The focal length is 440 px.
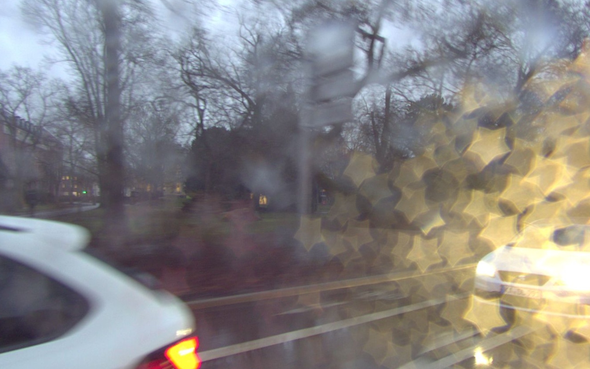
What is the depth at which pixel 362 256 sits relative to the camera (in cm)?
971

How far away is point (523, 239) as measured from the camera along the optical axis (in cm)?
668

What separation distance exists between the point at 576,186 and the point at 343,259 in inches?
815

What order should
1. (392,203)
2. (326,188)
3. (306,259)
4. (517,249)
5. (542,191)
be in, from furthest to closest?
1. (542,191)
2. (326,188)
3. (392,203)
4. (306,259)
5. (517,249)

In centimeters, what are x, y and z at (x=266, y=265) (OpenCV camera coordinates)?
(-57, 153, 854)

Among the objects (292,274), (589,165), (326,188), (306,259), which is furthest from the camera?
(589,165)

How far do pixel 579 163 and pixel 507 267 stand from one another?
23582mm

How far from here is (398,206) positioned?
45.8 feet

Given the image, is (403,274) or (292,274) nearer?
(292,274)

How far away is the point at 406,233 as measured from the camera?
1241cm

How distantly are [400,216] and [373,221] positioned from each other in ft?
2.86

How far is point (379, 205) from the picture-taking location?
1382 centimetres

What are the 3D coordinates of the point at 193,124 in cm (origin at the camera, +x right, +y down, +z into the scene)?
(-863, -495, 3744)

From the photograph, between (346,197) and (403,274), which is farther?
(346,197)

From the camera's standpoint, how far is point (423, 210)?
14.2 metres

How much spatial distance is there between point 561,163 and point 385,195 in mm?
15603

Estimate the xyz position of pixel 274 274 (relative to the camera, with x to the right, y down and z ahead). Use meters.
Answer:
(-0.42, 1.76, 8.90)

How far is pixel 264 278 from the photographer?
8.36 metres

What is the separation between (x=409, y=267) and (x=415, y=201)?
3.60 metres

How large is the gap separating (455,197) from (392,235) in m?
7.46

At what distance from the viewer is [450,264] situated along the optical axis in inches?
452

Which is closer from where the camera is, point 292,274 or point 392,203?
point 292,274

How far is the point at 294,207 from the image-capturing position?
5289 cm
